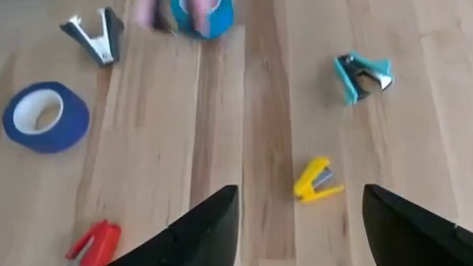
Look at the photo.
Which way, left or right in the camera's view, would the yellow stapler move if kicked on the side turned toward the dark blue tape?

right

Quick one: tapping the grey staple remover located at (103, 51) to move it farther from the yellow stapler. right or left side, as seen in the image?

right

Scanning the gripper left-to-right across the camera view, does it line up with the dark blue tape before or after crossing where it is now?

before

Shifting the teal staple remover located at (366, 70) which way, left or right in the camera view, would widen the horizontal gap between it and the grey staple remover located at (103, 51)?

right

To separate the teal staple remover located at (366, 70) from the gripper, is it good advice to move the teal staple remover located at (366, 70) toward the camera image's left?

no

